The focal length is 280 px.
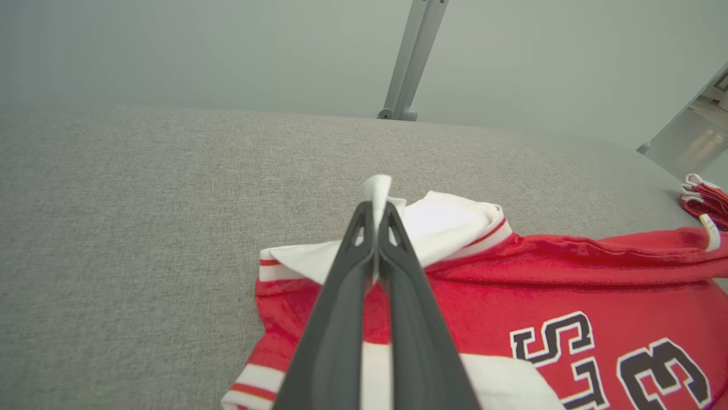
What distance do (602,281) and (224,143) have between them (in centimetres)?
32.6

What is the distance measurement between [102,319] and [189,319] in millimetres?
40

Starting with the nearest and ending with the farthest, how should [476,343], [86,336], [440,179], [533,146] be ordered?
[86,336], [476,343], [440,179], [533,146]

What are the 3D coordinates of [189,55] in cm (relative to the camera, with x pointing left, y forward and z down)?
(30.8, 47.7, -25.1)

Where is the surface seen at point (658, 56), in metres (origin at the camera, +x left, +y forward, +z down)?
(-0.779, 0.676, -0.373)

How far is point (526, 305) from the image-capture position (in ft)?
0.600

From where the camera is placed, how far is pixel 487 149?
34.0 cm

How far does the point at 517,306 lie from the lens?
18.2cm

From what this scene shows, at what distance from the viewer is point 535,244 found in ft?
0.684

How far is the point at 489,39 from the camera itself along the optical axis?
58.5 centimetres

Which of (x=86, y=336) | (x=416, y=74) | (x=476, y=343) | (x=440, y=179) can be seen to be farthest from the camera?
(x=416, y=74)

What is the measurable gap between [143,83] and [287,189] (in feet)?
1.592

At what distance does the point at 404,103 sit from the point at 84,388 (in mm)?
662

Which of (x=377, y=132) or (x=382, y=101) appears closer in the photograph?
(x=377, y=132)

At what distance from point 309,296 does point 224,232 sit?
72 mm

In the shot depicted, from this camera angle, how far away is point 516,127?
0.778 metres

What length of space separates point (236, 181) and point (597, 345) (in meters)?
0.273

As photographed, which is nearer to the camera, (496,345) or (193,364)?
(193,364)

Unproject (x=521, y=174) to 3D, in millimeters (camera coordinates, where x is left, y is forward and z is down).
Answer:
(-178, 307, -26)

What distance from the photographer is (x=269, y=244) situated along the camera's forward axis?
6.92 inches

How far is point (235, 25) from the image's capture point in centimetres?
46.3

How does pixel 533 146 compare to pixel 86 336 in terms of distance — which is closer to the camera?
pixel 86 336

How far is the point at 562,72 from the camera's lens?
67.5 centimetres
